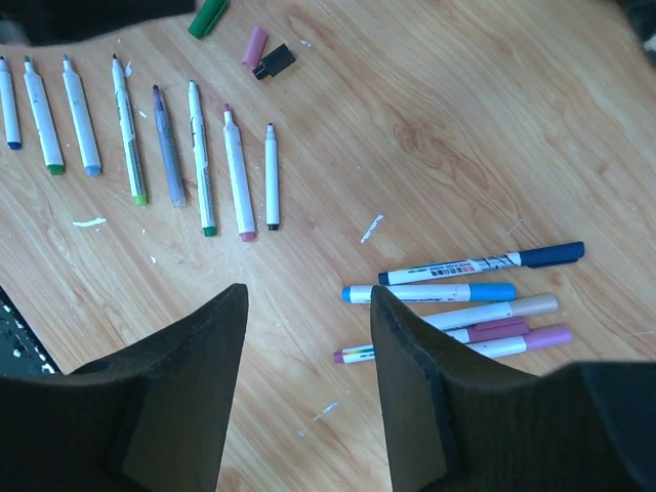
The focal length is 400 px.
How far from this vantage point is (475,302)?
29.1cm

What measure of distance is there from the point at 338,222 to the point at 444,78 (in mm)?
133

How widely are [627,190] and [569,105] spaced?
0.07 metres

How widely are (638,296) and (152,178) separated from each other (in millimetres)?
381

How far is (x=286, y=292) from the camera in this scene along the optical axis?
31.8 cm

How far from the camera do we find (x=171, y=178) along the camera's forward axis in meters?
0.33

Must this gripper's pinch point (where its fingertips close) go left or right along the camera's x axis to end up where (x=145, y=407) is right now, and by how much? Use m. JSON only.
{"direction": "left", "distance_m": 0.023}

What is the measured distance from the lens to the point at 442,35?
296 millimetres

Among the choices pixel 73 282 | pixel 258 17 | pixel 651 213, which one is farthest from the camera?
pixel 73 282

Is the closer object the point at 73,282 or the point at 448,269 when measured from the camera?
the point at 448,269

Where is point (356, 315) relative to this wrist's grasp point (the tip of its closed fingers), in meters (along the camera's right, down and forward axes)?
(0.030, 0.036, 0.159)

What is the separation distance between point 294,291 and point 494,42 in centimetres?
23.9

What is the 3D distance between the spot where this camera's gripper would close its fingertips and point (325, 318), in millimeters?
168

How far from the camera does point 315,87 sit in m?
0.31

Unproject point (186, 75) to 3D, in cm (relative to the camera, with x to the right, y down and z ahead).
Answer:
(-11.7, -14.2, 33.4)

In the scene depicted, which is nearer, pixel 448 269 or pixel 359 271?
pixel 448 269

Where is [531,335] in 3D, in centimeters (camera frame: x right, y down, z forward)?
(14.4, 6.4, 27.6)

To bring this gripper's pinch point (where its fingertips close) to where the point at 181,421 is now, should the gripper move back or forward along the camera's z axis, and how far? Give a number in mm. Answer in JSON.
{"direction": "back", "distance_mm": 67}

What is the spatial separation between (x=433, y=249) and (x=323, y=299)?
92 millimetres

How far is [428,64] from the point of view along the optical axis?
298 millimetres

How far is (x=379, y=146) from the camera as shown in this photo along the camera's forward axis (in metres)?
0.30

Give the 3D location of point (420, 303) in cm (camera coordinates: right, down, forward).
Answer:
(7.2, 4.5, 29.9)

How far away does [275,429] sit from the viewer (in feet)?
1.05

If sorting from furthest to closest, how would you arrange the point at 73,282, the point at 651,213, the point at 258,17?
1. the point at 73,282
2. the point at 258,17
3. the point at 651,213

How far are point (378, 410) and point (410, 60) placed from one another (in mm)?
267

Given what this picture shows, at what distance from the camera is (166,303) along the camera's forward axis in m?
0.34

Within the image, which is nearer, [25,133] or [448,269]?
[448,269]
